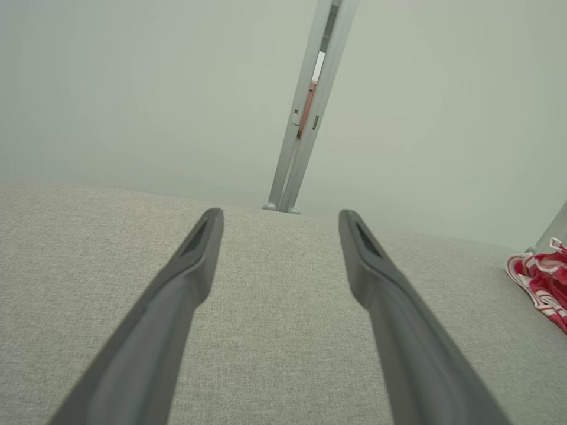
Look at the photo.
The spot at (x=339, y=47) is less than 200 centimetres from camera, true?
yes
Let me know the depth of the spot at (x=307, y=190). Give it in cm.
It's 81.2 centimetres away.
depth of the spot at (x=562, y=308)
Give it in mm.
Looks like 406 millimetres.
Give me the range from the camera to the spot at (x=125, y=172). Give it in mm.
About 710 millimetres from the camera.
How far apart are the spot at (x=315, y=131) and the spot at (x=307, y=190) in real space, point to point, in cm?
Around 16.6 centimetres.
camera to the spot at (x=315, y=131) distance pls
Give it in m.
Somewhere near 0.734 metres.
